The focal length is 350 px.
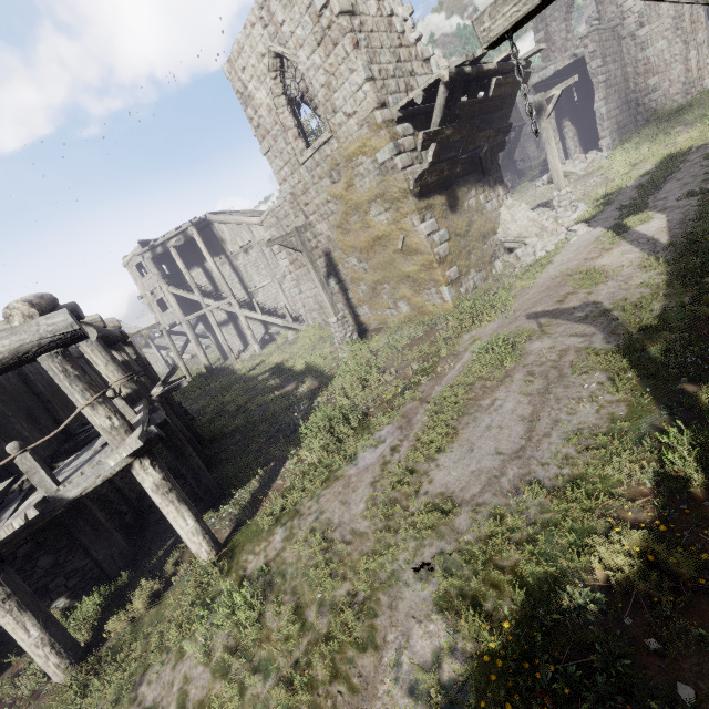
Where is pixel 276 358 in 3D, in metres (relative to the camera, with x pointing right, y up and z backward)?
(-4.57, -0.23, -20.77)

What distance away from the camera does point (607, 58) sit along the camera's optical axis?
21359 mm

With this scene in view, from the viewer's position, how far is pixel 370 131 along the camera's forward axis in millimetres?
10648

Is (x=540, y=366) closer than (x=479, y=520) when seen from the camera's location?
No

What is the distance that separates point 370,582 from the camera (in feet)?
14.2

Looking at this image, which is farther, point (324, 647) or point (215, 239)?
point (215, 239)

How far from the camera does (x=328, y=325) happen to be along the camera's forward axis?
1998cm

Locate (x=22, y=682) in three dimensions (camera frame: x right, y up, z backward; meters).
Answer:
(-5.46, -5.40, -5.83)

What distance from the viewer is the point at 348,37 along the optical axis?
31.8ft

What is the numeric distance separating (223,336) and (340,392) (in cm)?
1849

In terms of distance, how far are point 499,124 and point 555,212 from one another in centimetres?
445

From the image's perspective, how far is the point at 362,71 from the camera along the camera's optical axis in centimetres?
987

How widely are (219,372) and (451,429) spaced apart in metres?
21.7

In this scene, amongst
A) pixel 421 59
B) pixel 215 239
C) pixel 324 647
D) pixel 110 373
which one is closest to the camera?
pixel 324 647

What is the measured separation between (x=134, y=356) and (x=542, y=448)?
12.2 metres

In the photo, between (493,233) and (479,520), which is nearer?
(479,520)

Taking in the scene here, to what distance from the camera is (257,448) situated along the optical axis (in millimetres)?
10477

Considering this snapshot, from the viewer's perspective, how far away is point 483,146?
12.4 m

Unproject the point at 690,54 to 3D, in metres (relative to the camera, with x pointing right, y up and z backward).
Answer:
(19.83, 17.67, -20.91)

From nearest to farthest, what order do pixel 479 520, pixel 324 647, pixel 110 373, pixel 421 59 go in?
pixel 324 647
pixel 479 520
pixel 110 373
pixel 421 59

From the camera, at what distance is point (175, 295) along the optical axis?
2659cm

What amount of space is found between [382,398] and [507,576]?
19.0 ft

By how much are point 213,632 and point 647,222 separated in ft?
45.4
